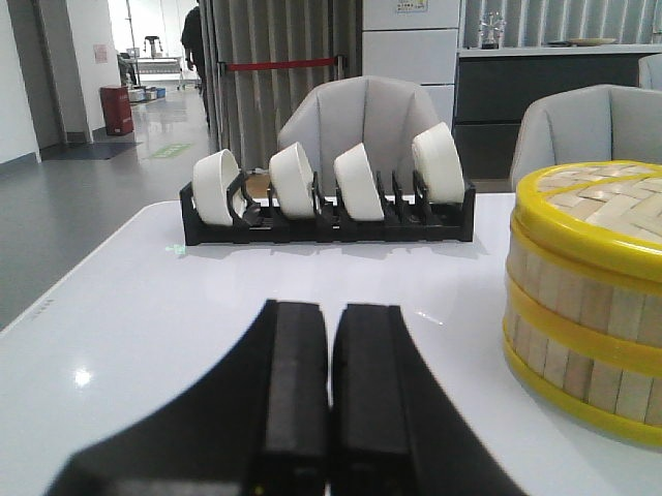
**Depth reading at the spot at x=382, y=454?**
3.1 inches

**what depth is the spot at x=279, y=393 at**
3.6 inches

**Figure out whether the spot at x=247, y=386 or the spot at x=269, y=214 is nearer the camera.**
The spot at x=247, y=386

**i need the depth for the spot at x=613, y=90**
43.5 inches

